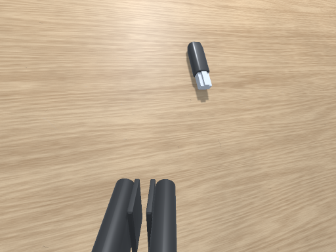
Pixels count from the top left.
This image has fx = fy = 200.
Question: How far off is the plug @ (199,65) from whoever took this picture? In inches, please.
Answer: 7 in.

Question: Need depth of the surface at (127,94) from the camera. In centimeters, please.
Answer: 17 cm.

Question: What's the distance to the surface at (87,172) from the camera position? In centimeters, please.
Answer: 14 cm.

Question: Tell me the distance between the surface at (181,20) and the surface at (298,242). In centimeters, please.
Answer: 24 cm.

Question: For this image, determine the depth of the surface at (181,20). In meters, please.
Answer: 0.22 m.

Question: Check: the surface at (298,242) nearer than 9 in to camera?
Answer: Yes.

